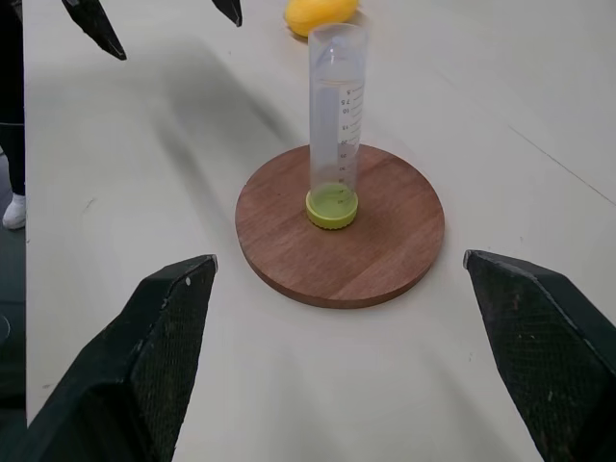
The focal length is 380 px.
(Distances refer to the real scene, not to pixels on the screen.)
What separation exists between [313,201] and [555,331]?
184 millimetres

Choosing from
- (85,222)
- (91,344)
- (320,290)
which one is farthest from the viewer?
(85,222)

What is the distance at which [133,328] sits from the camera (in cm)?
6.3

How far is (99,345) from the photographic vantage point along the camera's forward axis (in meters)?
0.060

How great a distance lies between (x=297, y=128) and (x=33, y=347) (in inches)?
9.70

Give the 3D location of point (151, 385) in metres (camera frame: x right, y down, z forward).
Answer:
(-0.026, 0.025, 0.061)

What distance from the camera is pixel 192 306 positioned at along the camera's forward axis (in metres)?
0.083

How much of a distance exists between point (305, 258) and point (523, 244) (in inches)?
5.78

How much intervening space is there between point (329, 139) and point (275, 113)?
0.159 meters

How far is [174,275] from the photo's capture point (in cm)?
7.9

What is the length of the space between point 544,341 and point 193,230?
0.230m

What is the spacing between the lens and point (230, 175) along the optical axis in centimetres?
29.4

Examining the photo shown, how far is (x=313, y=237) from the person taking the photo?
245mm

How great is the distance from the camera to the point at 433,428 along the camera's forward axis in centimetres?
17.7

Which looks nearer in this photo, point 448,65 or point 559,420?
point 559,420

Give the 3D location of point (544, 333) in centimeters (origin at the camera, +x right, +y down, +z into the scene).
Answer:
(4.4, 1.9, 6.9)

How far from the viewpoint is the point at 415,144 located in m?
0.314

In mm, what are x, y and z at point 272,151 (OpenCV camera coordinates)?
(-28, -65, 312)

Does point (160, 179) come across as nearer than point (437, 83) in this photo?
Yes

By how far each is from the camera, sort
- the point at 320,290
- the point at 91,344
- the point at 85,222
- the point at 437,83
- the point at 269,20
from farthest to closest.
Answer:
the point at 269,20
the point at 437,83
the point at 85,222
the point at 320,290
the point at 91,344

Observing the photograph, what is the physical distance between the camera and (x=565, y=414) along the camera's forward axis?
64 millimetres

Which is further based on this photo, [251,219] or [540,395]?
[251,219]

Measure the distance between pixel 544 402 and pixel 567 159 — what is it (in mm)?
305
